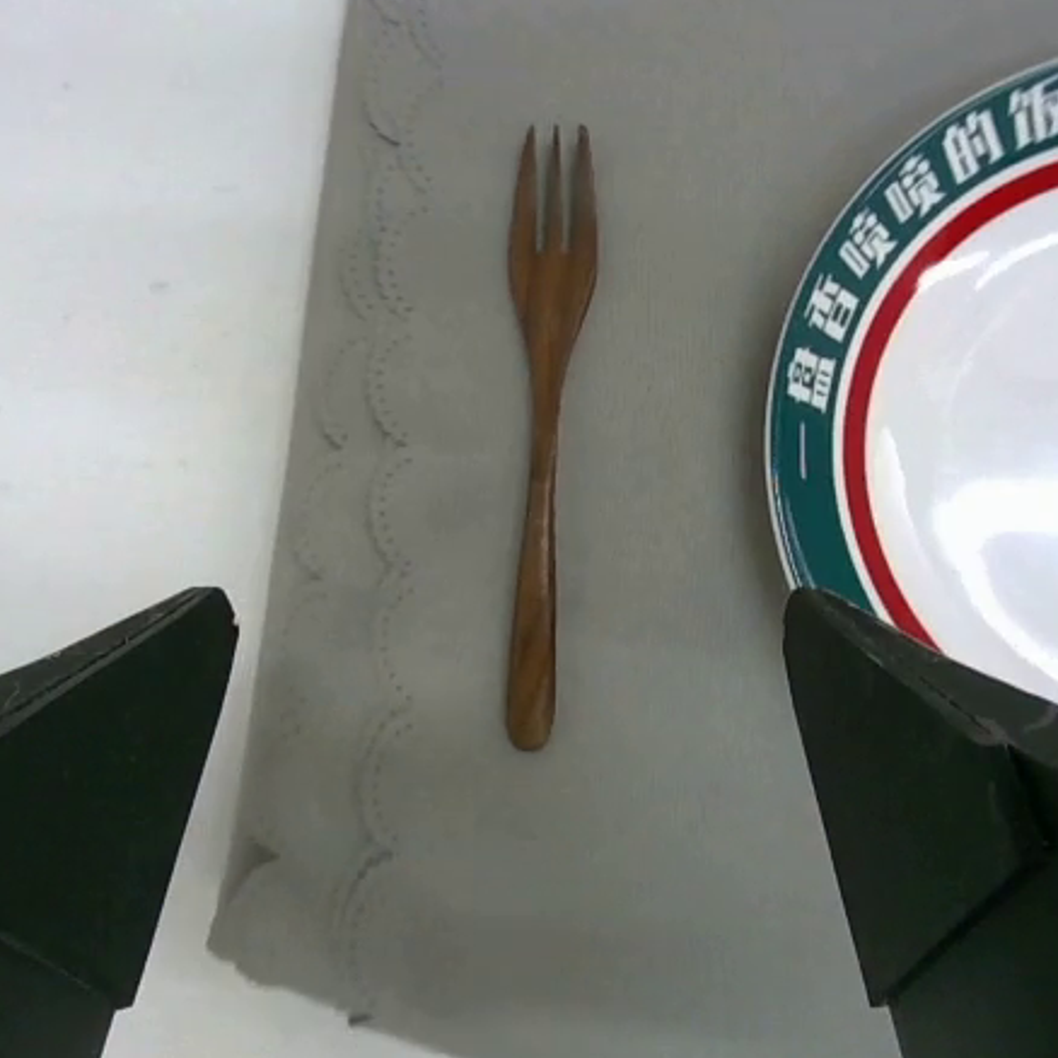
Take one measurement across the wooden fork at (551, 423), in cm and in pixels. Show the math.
Real span ~ 16.2 cm
Edge pixels: (550, 735), (553, 129)
Span in pixels = sqrt((553 - 550)**2 + (735 - 129)**2) = 606 px
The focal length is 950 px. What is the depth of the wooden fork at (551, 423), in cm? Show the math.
Distance from the camera = focal length * real span / span in pixels = 950 * 16.2 / 606 = 25.4 cm
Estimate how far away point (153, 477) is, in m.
0.268
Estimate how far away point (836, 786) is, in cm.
12.7
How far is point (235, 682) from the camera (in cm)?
25.8
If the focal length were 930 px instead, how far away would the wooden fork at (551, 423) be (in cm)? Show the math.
Distance from the camera = focal length * real span / span in pixels = 930 * 16.2 / 606 = 24.9 cm
